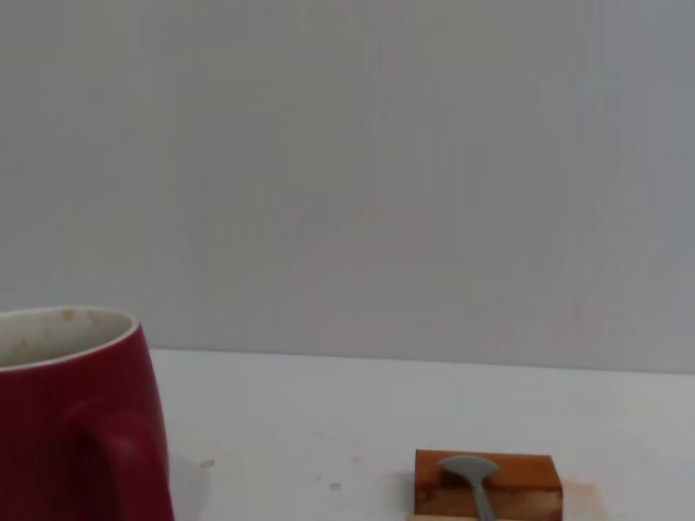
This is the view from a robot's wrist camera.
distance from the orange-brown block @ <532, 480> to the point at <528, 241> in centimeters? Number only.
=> 19.3
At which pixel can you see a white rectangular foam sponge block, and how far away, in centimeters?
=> no white rectangular foam sponge block in view
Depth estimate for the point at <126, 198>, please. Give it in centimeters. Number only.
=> 46.9
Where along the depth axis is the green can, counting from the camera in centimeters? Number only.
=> not in the image
